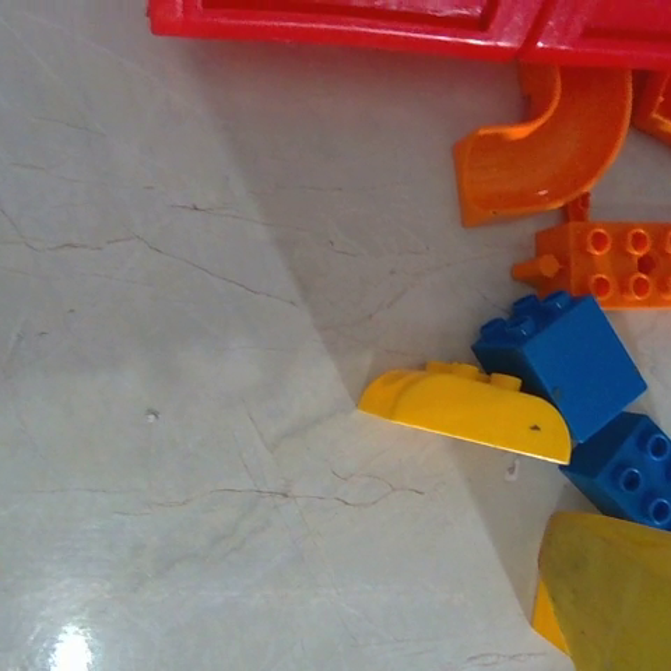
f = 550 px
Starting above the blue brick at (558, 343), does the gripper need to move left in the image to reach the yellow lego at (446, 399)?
Yes
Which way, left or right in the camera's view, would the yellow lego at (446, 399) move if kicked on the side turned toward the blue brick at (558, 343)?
Left
